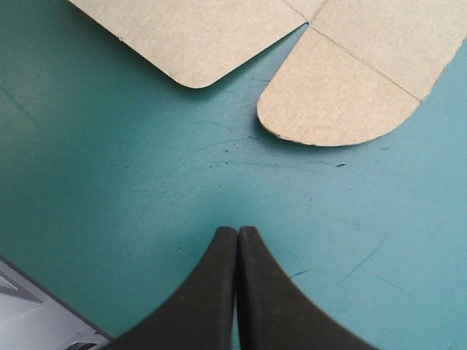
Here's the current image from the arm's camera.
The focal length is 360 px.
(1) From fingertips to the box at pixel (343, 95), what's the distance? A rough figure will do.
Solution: The Euclidean distance from the gripper fingertips to the box at pixel (343, 95) is 17 cm.
